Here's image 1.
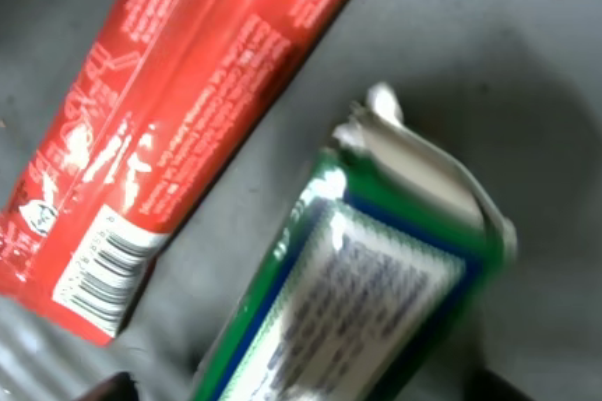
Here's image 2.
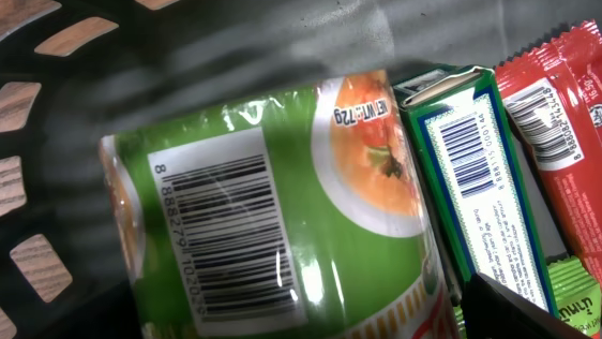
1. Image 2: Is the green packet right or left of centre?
Right.
